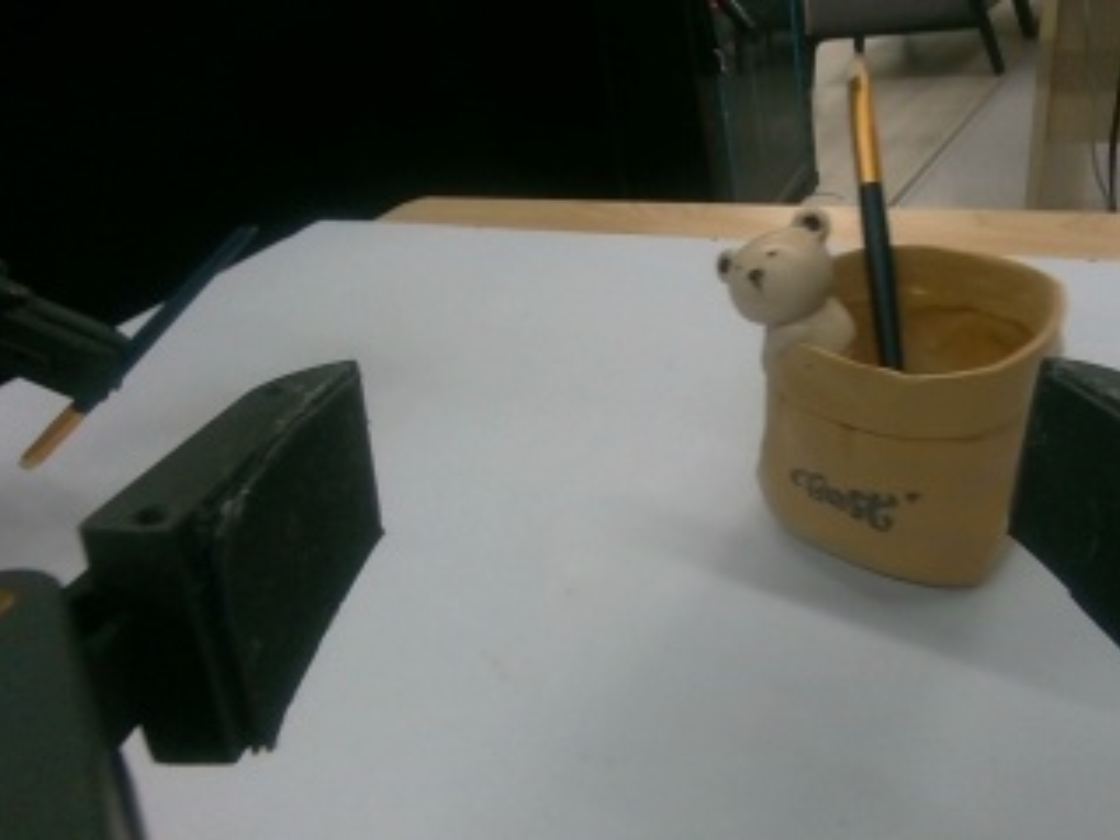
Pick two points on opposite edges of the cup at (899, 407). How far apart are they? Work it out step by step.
Real span: about 9.7 cm
Edge pixels: (858, 565), (940, 250)
Span in pixels = sqrt((940 - 858)^2 + (565 - 250)^2) = 325 px
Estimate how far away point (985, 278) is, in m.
0.219
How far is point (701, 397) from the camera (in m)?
0.328
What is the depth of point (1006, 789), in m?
0.172
